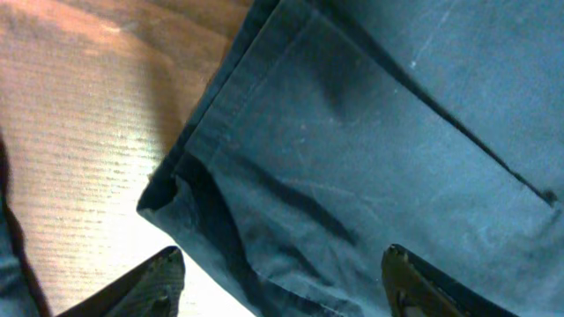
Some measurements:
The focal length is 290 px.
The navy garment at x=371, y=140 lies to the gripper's right.
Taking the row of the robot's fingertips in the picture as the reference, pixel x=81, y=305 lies below it.
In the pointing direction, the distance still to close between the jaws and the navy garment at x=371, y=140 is 7cm.
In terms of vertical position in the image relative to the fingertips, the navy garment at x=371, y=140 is further up.
